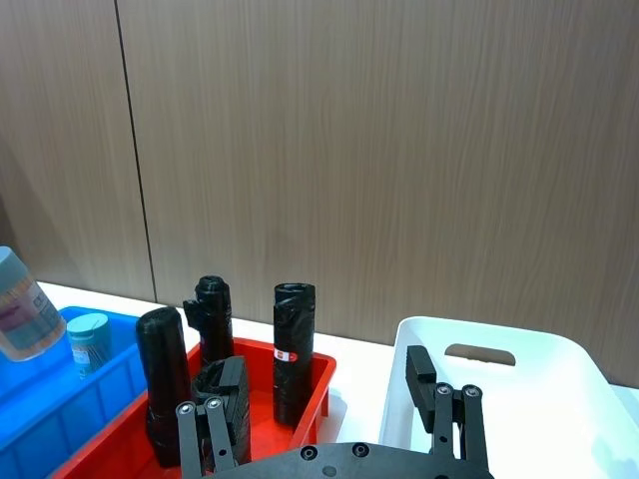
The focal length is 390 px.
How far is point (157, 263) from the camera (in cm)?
71.2
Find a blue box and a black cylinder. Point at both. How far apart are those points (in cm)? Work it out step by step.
Blue box: at (54, 409), depth ≈ 37.9 cm
Black cylinder: at (294, 308), depth ≈ 41.4 cm
Offset in the image plane ≈ 24.9 cm
Depth offset = 41.4 - 37.9 = 3.5 cm
Straight-line distance = √(offset in the image plane² + depth offset²) = √(24.9² + 3.5²) = 25.1 cm
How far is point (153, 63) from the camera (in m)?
0.60
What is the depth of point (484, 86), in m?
0.47
